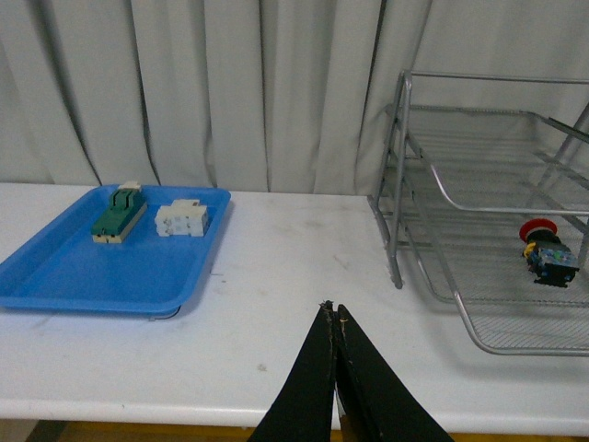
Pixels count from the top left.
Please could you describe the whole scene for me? A white tabletop stands in front of a pale, pleated curtain. On the left, a blue tray holds two small objects, and on the right, a metal wire rack has a dark object with a red end on its lower level. The dark, pointed tips of a gripper reach in from the bottom of the view.
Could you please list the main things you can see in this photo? I can see a blue tray with a green-and-beige object and a whitish object in it, a two-level metal wire rack with a dark object with a red end on it, a white table, a pale curtain and black gripper tips.
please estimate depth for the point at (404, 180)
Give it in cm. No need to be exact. Roughly 52 centimeters.
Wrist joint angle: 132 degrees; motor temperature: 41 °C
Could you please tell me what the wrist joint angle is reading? The wrist joint angle is reading 132 degrees.
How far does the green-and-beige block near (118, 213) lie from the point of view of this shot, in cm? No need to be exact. Roughly 61 centimeters.
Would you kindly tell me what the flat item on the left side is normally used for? Holding or carrying things
